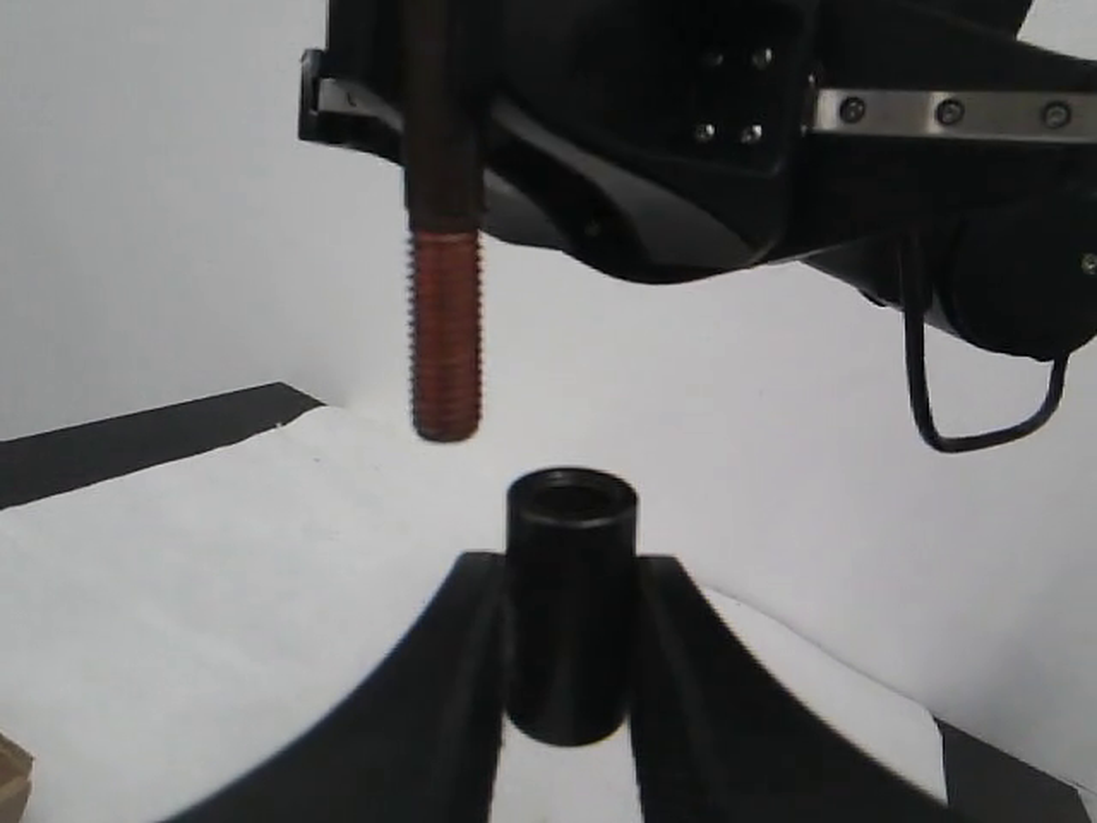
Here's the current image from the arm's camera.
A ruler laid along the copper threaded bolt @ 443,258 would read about 3 centimeters.
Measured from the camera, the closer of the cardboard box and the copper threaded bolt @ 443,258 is the copper threaded bolt.
